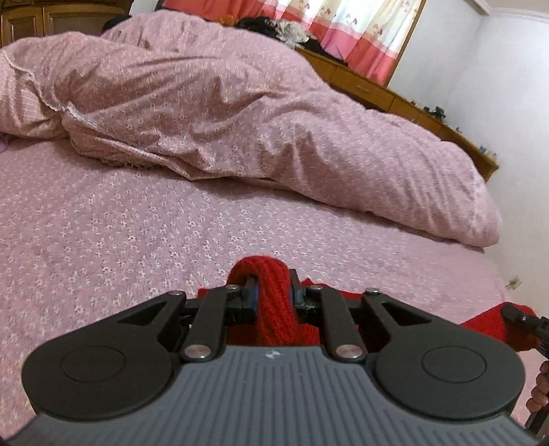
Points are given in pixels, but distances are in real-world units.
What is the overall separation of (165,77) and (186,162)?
168mm

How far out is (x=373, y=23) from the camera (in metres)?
1.796

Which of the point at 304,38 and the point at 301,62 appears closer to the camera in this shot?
the point at 301,62

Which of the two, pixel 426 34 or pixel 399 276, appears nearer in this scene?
pixel 399 276

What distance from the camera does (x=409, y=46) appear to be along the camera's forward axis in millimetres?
2021

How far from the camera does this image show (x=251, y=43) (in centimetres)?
73.0

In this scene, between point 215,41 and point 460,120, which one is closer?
point 215,41

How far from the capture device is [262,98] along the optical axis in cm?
46.3

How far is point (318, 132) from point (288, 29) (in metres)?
2.032

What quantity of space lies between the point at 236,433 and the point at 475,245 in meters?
0.979

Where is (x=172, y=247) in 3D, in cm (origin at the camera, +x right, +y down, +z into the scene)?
(-14.5, 4.5, 34.5)

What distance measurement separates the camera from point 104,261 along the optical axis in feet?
0.918

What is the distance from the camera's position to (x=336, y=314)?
0.268 feet

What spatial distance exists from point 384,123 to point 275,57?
0.397 m

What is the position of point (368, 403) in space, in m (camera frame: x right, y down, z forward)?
(0.020, 0.040, 0.041)

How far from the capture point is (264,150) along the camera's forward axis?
44.9 cm

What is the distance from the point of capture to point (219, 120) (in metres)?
0.467

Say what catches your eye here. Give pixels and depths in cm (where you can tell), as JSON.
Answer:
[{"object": "wooden ledge", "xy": [395, 96], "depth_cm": 202.0}, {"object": "pink flowered bedsheet", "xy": [137, 240], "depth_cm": 33.1}, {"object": "red knitted garment", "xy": [275, 309]}, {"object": "bunched pink flowered duvet", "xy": [240, 113], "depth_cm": 45.9}]
